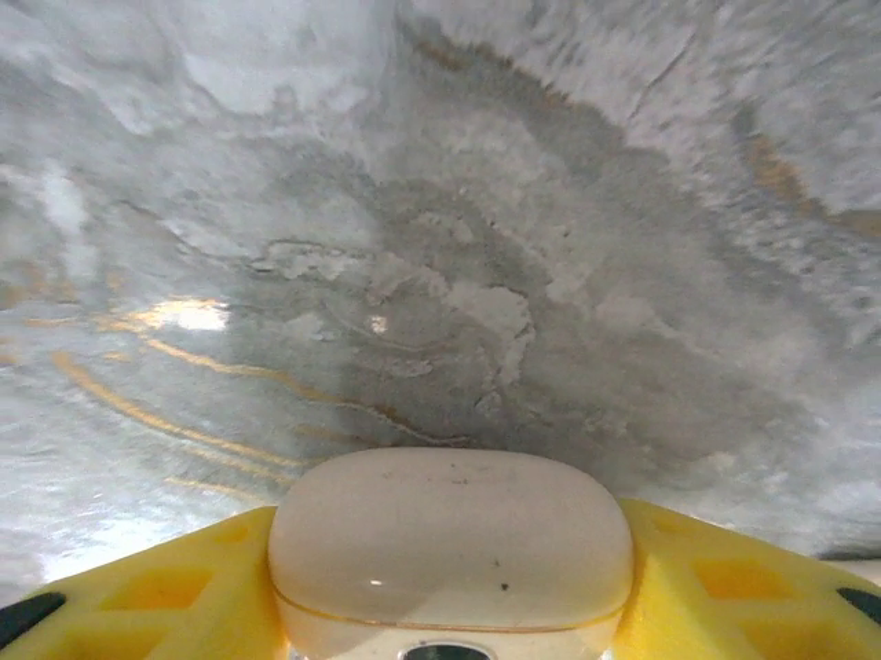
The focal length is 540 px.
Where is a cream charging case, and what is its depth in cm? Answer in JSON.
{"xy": [493, 553], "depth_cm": 6.7}
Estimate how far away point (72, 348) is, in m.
0.084
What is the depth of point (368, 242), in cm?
7.4
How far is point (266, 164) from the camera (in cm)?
6.9
